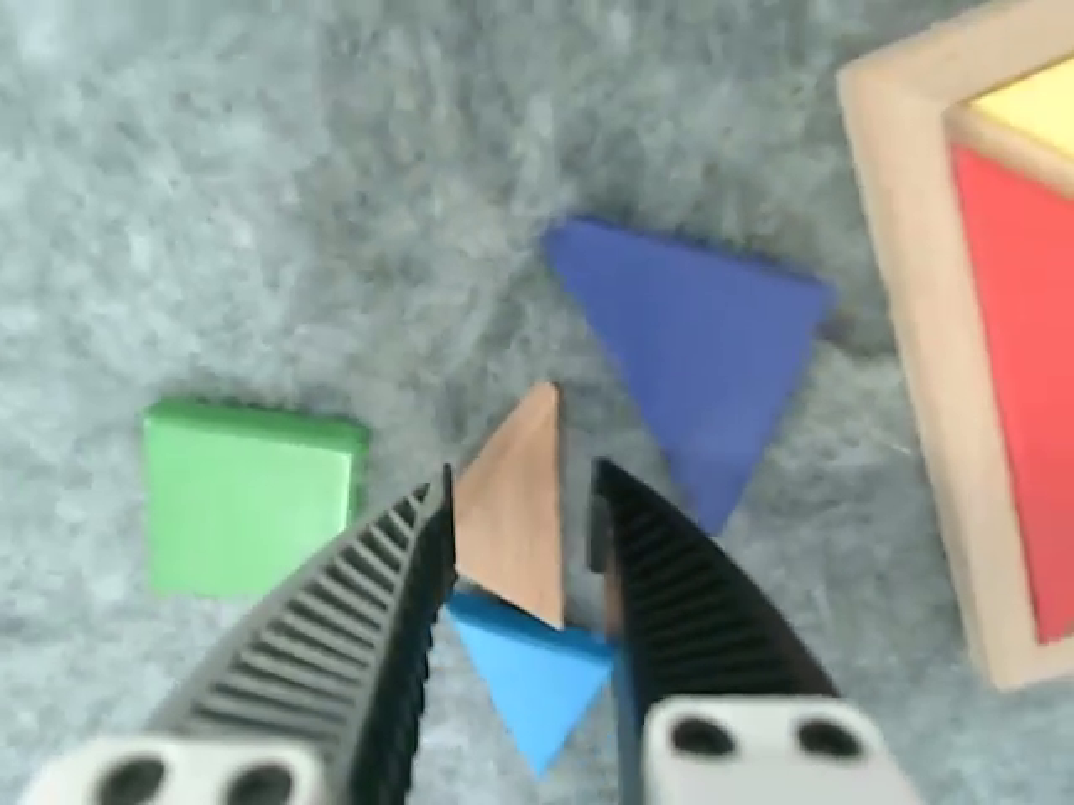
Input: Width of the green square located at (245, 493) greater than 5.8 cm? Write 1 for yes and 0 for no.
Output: 0
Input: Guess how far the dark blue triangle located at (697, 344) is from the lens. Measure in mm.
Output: About 106 mm
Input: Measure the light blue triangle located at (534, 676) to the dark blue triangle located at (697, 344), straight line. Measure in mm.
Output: About 67 mm
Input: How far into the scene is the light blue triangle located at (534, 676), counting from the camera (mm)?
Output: About 135 mm
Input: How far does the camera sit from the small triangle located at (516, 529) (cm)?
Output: About 12.5 cm
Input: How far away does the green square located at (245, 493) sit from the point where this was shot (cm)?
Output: About 11.9 cm
